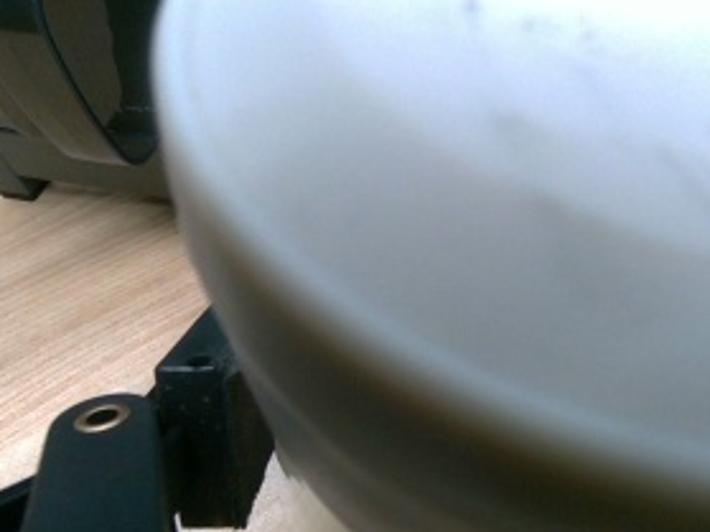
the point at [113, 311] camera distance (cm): 20.8
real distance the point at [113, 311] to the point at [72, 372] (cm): 2.6
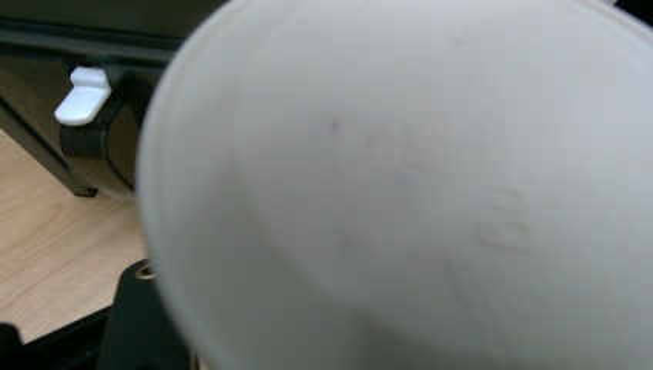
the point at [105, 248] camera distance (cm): 22.5
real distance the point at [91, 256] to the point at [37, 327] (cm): 4.7
